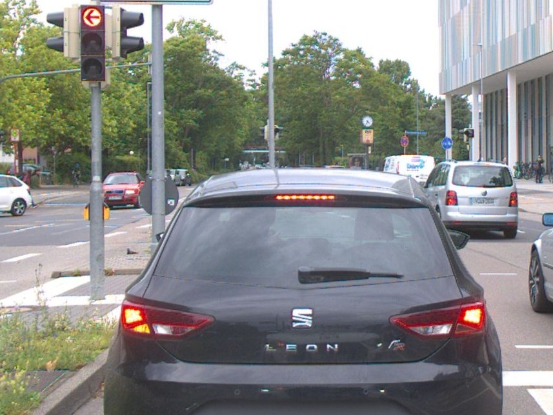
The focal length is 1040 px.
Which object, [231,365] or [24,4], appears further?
[24,4]

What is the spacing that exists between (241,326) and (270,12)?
1535 inches

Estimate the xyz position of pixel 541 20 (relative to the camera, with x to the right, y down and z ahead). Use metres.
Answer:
(17.44, -11.71, 67.25)

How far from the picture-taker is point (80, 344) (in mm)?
7501

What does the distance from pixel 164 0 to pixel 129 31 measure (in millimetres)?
4213

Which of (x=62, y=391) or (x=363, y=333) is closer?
(x=363, y=333)

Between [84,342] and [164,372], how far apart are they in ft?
12.2

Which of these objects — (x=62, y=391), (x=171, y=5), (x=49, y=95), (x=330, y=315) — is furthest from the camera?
(x=49, y=95)

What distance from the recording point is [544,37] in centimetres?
6651

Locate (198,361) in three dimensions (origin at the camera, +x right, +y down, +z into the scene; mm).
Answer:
(-299, 568, 4101)

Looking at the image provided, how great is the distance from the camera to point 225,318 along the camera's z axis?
405 cm

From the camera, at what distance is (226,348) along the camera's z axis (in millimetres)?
4179

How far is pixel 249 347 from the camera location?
410 cm

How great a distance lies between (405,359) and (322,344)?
1.10 feet

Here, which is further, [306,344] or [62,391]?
[62,391]

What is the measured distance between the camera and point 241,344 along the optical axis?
408 centimetres

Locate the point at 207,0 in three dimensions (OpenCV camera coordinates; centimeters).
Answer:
(-106, -302, 1600)

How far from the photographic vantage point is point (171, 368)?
416 centimetres

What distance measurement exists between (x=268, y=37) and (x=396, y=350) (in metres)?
38.8

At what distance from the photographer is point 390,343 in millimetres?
4071

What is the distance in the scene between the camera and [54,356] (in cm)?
727

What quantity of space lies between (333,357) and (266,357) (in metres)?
0.26

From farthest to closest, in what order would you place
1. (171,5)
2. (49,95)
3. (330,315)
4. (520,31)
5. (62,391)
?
(520,31) > (49,95) > (171,5) > (62,391) > (330,315)
